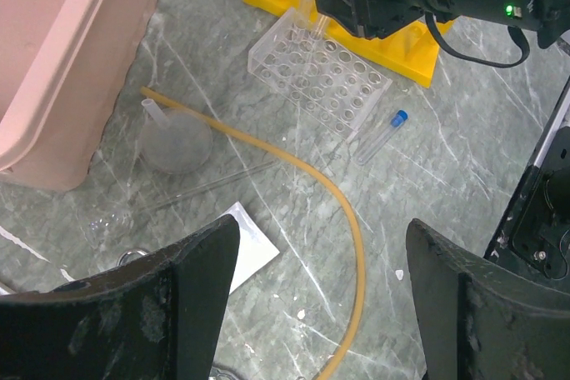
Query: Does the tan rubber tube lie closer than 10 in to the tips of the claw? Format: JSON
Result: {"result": true}
